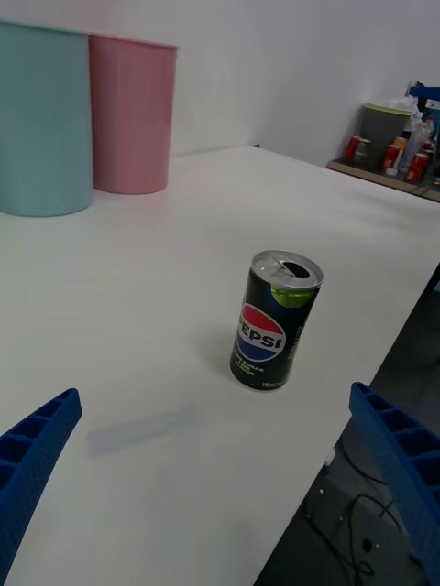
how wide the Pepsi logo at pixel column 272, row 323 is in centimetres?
3.8
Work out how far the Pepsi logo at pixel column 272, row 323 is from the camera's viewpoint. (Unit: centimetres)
25.4
